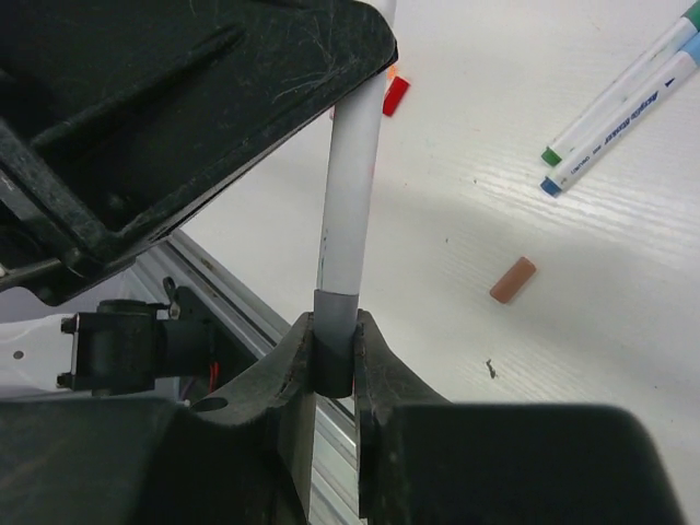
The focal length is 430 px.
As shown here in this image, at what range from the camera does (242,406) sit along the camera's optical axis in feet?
0.23

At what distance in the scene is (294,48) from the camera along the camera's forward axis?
98 millimetres

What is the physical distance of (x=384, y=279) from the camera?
13.51 inches

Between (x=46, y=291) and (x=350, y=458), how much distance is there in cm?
30.8

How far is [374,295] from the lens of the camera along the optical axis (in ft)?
1.14

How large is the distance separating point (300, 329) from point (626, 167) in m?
0.21

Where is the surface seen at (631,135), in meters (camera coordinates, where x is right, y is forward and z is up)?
(0.154, 0.235, 0.072)

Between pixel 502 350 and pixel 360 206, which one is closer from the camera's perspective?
pixel 360 206

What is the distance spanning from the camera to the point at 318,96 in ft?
0.33

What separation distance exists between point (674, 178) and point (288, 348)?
22.4 centimetres

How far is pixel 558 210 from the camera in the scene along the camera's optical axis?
0.26 metres

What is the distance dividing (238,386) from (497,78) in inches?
11.22

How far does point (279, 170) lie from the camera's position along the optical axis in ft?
1.48

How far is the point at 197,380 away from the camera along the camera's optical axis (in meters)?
0.50

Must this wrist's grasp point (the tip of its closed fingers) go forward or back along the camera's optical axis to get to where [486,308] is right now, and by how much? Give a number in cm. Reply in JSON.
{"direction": "forward", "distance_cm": 13.4}

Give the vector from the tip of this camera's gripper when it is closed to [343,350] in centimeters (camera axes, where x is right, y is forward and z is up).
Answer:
(0.3, -2.6, -0.5)

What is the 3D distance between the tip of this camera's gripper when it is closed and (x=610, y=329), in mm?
169

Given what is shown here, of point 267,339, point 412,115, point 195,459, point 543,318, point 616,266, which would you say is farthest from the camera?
point 267,339

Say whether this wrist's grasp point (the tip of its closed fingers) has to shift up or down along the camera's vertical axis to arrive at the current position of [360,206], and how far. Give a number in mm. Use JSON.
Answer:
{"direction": "up", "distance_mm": 35}

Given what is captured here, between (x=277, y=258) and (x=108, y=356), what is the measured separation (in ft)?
0.57

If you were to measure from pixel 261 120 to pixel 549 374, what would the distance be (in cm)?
22.9

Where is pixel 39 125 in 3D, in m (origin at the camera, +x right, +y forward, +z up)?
(-0.063, 0.086, 0.028)

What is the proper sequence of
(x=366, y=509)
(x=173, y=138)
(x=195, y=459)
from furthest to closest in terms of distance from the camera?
(x=173, y=138)
(x=366, y=509)
(x=195, y=459)

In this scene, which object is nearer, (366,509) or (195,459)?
(195,459)

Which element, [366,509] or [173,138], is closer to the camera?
[366,509]

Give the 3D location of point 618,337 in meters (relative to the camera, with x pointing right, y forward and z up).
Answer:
(0.143, 0.230, -0.039)

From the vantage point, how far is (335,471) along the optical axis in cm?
35.8
